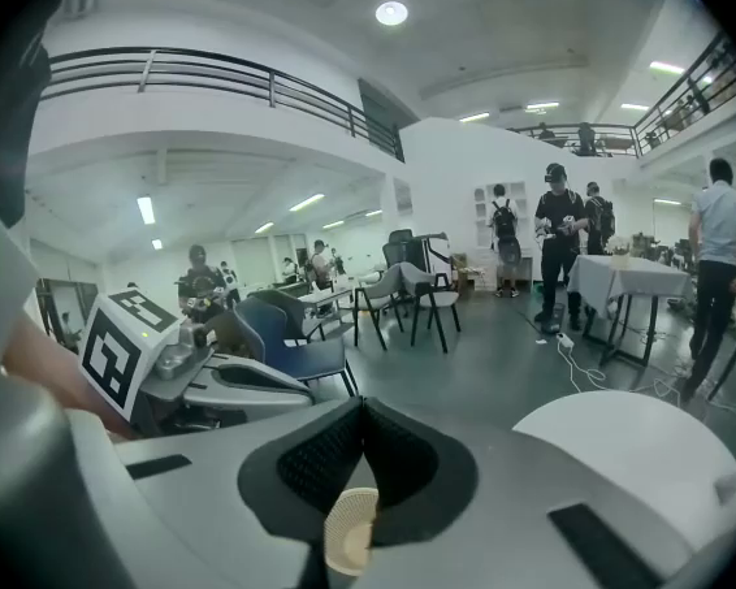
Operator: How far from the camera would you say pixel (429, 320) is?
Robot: 2.25 metres
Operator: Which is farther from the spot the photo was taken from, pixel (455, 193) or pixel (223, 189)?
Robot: pixel (455, 193)
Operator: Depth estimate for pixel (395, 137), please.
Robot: 4.08 metres
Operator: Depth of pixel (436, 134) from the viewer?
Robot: 3.48 metres
